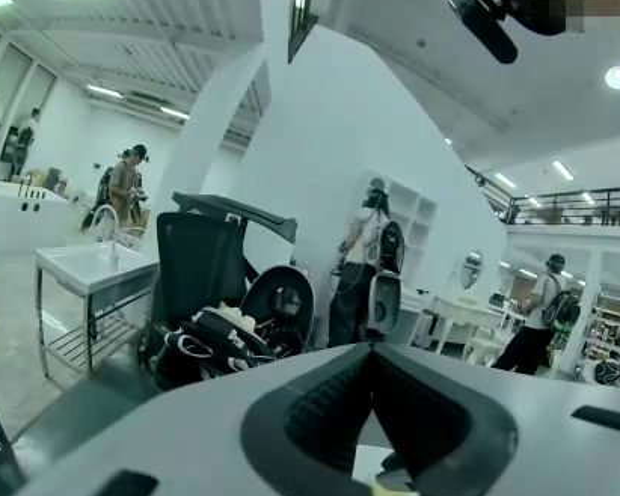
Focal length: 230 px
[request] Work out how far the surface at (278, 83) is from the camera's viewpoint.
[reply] 228 centimeters
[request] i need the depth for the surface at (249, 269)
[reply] 115 centimeters
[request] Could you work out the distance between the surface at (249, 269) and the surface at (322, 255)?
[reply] 138 centimeters
